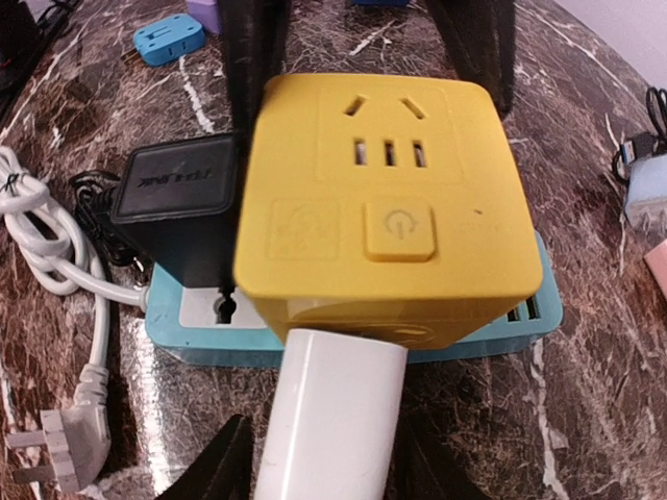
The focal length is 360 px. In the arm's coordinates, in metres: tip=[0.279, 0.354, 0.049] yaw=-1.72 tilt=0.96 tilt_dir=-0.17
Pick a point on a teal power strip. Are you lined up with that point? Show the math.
Teal power strip: pixel (253, 348)
Where the gripper would land if lowered straight down: (325, 432)
Gap right in the image ~ -0.023 m
Gap up in the image ~ 0.027 m
Image right, in the arm's axes = (cos(yaw), sin(yaw)) = (cos(-1.72), sin(-1.72)) = (-0.149, -0.989)
Image up, in the arm's axes = (-sin(yaw), cos(yaw)) = (0.989, -0.149)
Move = gap right * image right + gap up * image up = -0.023 * (-0.149, -0.989) + 0.027 * (0.989, -0.149) = (0.030, 0.019) m
Target = tip + move = (0.279, 0.354) + (0.030, 0.019) = (0.309, 0.373) m
Distance to move = sqrt(0.030**2 + 0.019**2) = 0.036 m
Lined up (within 0.02 m)? 0.036 >= 0.02, so no
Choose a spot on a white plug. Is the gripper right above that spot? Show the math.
White plug: pixel (75, 436)
Where the gripper would land if lowered straight down: (325, 432)
Gap right in the image ~ -0.094 m
Gap up in the image ~ -0.013 m
Image right, in the arm's axes = (cos(yaw), sin(yaw)) = (cos(-1.72), sin(-1.72)) = (-0.149, -0.989)
Image up, in the arm's axes = (-sin(yaw), cos(yaw)) = (0.989, -0.149)
Move = gap right * image right + gap up * image up = -0.094 * (-0.149, -0.989) + (-0.013) * (0.989, -0.149) = (0.001, 0.095) m
Target = tip + move = (0.279, 0.354) + (0.001, 0.095) = (0.280, 0.449) m
Distance to move = sqrt(0.001**2 + 0.095**2) = 0.095 m
Lined up (within 0.02 m)? 0.095 >= 0.02, so no
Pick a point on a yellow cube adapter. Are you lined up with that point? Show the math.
Yellow cube adapter: pixel (386, 229)
Where the gripper would land if lowered straight down: (325, 432)
Gap right in the image ~ 0.009 m
Gap up in the image ~ 0.033 m
Image right, in the arm's axes = (cos(yaw), sin(yaw)) = (cos(-1.72), sin(-1.72)) = (-0.149, -0.989)
Image up, in the arm's axes = (-sin(yaw), cos(yaw)) = (0.989, -0.149)
Move = gap right * image right + gap up * image up = 0.009 * (-0.149, -0.989) + 0.033 * (0.989, -0.149) = (0.031, -0.014) m
Target = tip + move = (0.279, 0.354) + (0.031, -0.014) = (0.310, 0.340) m
Distance to move = sqrt(0.031**2 + (-0.014)**2) = 0.034 m
Lined up (within 0.02 m)? 0.034 >= 0.02, so no
